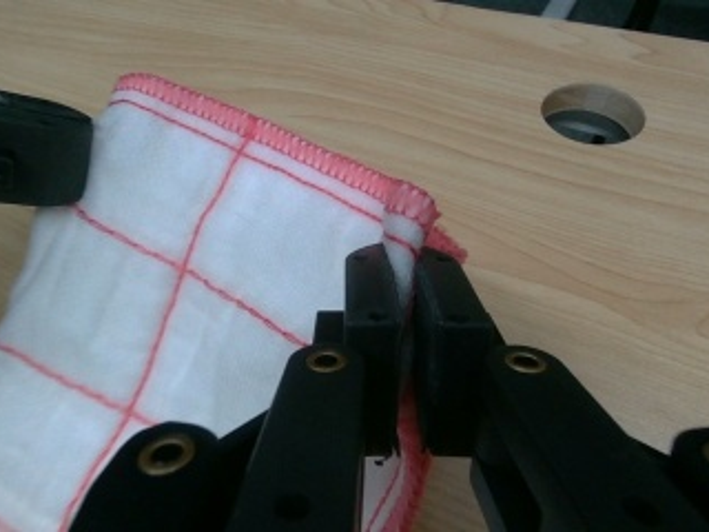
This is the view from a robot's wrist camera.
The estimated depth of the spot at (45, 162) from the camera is 4.9 inches.
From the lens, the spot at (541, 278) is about 7.6 inches away.
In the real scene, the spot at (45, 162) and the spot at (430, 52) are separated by 9.2 inches, point to point.
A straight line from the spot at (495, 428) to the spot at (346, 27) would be 12.1 inches long.
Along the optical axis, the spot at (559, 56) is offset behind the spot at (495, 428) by 8.1 inches.
